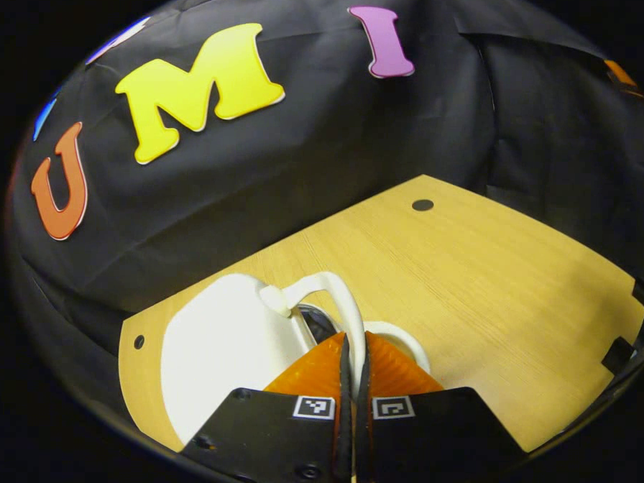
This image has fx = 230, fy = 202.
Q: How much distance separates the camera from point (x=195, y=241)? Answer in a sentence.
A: Measured from the camera, point (x=195, y=241) is 19 inches away.
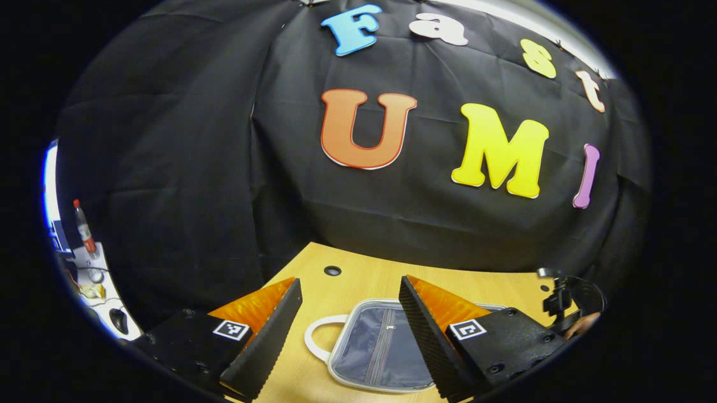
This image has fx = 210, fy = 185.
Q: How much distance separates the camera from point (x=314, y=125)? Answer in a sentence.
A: Measured from the camera, point (x=314, y=125) is 25 inches away.
